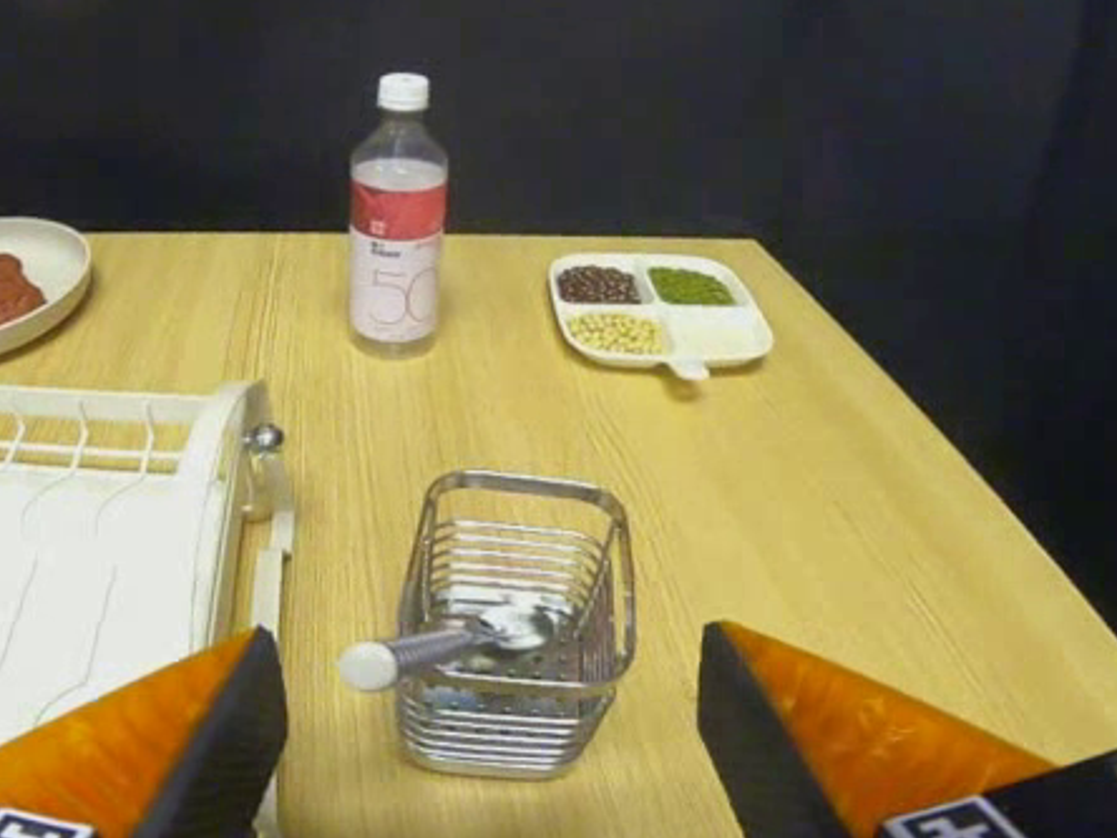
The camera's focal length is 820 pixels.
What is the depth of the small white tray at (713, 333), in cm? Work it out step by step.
True size ~ 15.1 cm
Edges: (555, 309), (766, 321)
Size in pixels = sqrt((766 - 555)**2 + (321 - 309)**2) = 211 px
Depth = focal length * true size / size in pixels = 820 * 15.1 / 211 = 58.7 cm
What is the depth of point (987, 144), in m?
0.727
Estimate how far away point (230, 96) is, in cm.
68.1
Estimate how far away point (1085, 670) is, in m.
0.285
